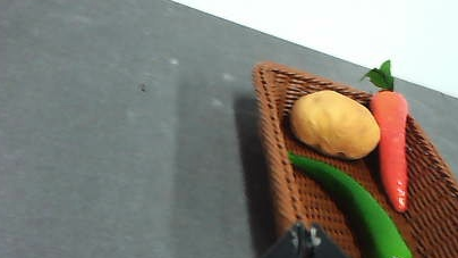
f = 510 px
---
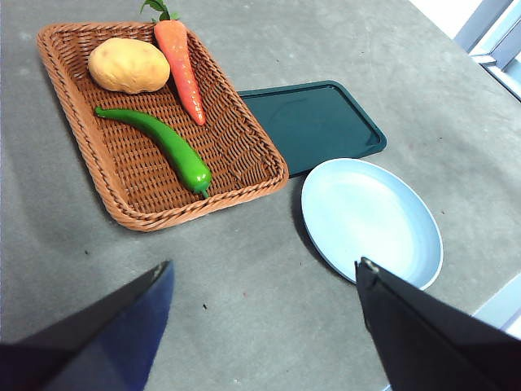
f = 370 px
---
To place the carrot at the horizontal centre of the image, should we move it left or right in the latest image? right
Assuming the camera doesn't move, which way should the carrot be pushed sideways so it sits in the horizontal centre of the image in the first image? left
